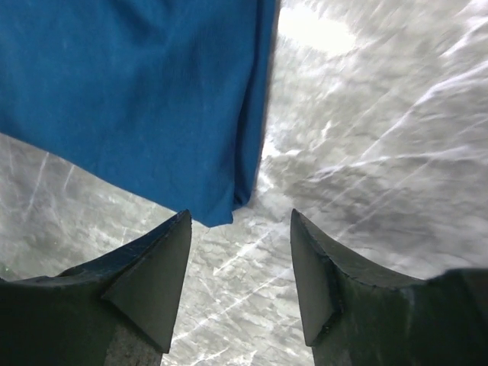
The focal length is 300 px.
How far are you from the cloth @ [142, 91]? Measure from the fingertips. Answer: Something like 0.102 m.
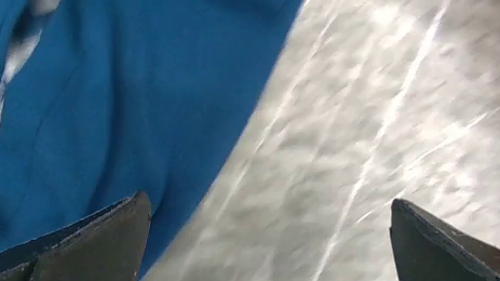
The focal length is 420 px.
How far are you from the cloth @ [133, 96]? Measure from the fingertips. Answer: Something like 0.103 m.
